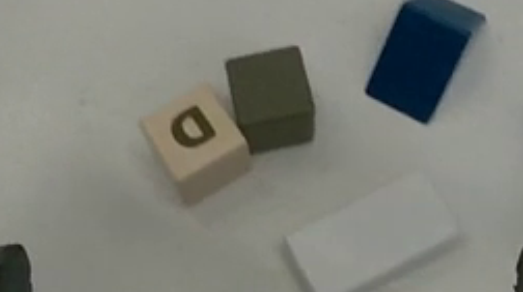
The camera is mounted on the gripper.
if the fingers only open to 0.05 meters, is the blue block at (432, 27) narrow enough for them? yes
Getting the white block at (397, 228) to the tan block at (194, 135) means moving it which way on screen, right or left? left
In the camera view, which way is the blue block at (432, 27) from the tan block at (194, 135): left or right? right
